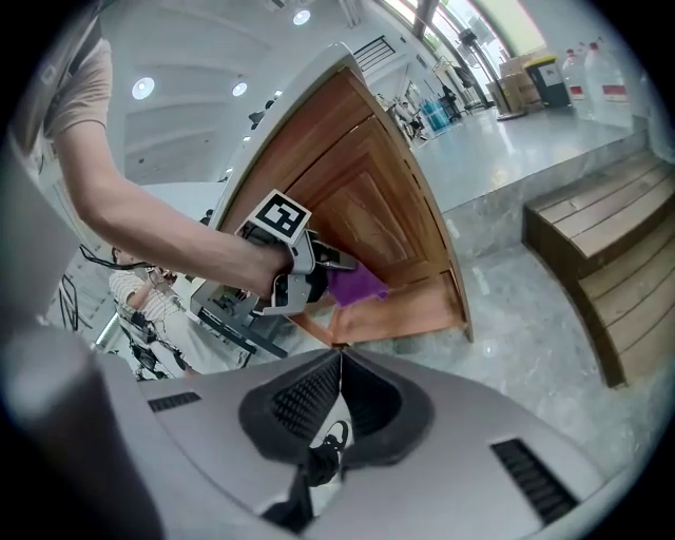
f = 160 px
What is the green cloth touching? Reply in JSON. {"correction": "The cloth is purple, not green", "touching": "a brown wooden panel"}
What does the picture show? A fisheye view from a gripper shows a person's arm with a marker-tagged device holding a purple cloth against a brown wooden panel in a bright indoor space.
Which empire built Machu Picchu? Machu Picchu was built by the Inca Empire.
From the camera's point of view, how much farther is the cloth near <357, 285> than the point at <391, 158>? In centimetres, please. 10.0 cm
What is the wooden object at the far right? Wooden steps
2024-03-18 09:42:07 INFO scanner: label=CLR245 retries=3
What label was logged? The logged label was CLR245.
